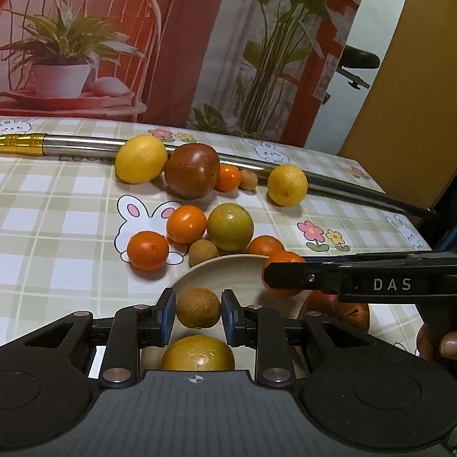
Query: width of the tangerine near (148, 247), in cm?
Result: 3.4 cm
Query: Order the red apple near (352, 313) and the green-yellow fruit near (140, 161) by distance to the camera: which is closest?
Result: Closer: the red apple
Query: Camera-to-tangerine near (148, 247) range, in cm?
Result: It's roughly 21.1 cm from the lens.
